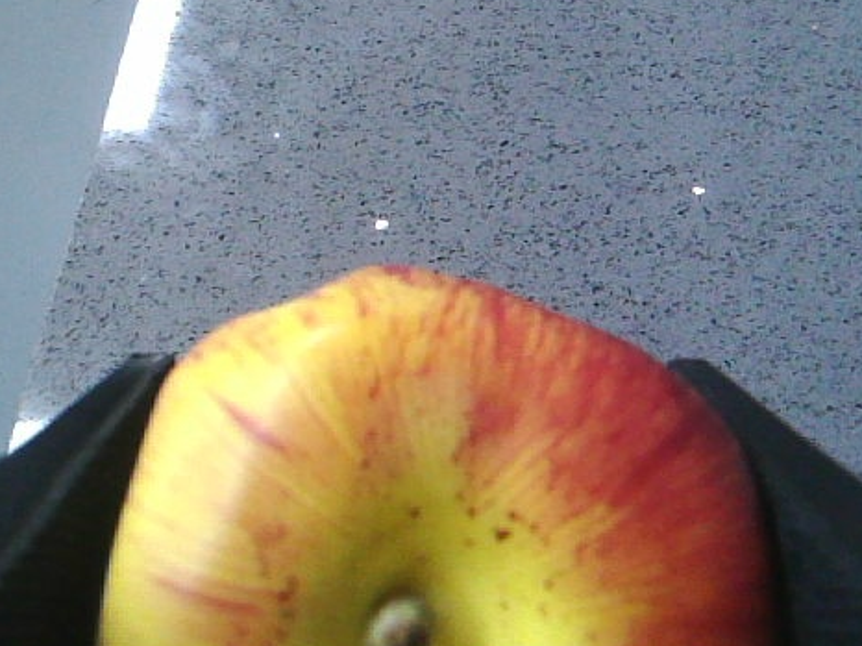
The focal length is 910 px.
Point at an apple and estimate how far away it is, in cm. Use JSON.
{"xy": [402, 469], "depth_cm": 8.2}
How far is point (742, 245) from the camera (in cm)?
37.8
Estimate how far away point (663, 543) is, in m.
0.080
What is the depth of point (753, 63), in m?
0.433
